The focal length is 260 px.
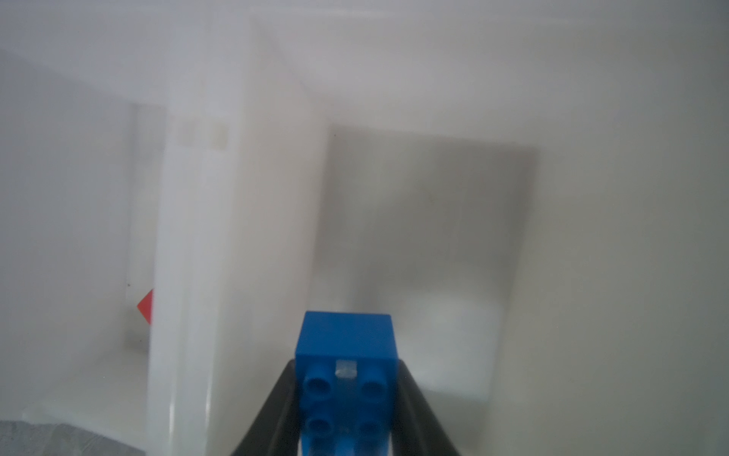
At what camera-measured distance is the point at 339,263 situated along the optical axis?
136 mm

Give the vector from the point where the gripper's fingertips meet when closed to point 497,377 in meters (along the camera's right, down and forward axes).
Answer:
(0.073, 0.017, 0.028)

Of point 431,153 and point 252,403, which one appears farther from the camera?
point 431,153

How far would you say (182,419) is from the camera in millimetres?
69

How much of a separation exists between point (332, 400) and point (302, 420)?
0.012m

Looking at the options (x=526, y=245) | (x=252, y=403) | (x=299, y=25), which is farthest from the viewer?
(x=526, y=245)

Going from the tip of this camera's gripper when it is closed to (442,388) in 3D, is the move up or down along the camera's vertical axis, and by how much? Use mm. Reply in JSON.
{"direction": "down", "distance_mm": 27}

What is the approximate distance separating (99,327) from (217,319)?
0.149 m

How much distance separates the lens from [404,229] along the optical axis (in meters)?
0.129

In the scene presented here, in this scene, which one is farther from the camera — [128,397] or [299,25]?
[128,397]

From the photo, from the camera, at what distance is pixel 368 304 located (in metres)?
0.135

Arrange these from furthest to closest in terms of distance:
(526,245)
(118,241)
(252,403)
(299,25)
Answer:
(118,241) → (526,245) → (252,403) → (299,25)

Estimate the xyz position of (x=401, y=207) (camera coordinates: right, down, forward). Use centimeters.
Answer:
(2.7, -1.0, 12.8)

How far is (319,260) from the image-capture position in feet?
0.452

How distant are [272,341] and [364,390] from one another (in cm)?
4.1

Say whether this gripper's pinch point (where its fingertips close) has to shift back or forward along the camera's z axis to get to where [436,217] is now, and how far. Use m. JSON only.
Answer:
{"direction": "forward", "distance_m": 0.032}

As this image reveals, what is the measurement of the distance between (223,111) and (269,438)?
0.073 meters

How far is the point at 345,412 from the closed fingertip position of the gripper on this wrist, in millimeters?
15

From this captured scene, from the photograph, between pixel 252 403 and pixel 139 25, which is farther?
pixel 252 403

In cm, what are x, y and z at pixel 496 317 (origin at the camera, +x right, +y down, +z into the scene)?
(7.3, 4.1, 12.4)

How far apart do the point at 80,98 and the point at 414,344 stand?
20.3 centimetres

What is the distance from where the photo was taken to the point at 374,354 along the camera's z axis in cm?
7.8

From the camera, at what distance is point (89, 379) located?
142 millimetres

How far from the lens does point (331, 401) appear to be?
79mm

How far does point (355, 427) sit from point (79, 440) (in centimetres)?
24.2

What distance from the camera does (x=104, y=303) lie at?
0.504 ft

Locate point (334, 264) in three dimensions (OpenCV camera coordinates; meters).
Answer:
(-0.007, 0.018, 0.137)
